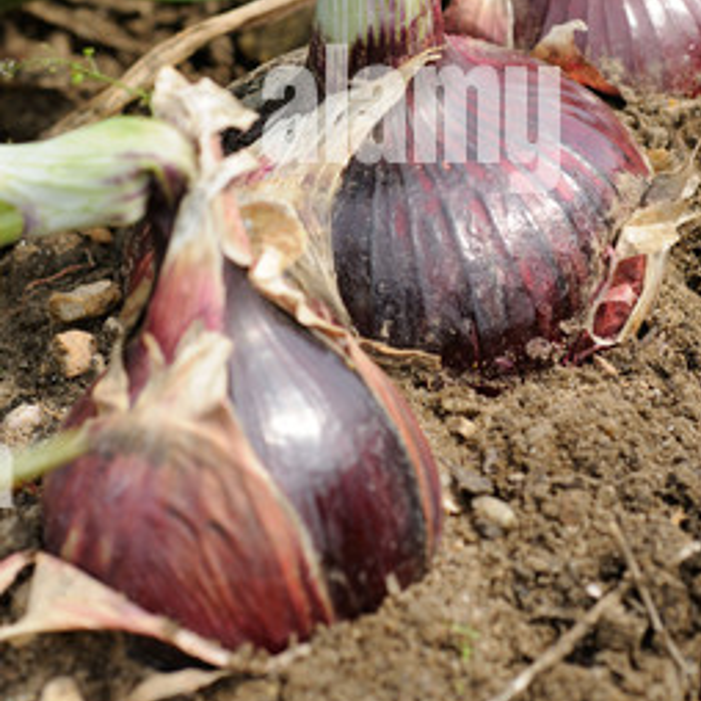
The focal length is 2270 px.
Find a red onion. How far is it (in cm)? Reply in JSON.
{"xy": [244, 453], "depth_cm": 43.7}
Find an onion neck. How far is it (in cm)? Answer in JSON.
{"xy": [379, 4], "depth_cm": 51.2}
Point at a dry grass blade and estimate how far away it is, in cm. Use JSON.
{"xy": [591, 622], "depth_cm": 45.9}
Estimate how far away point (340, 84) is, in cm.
51.8
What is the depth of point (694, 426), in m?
0.51
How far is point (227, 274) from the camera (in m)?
0.46
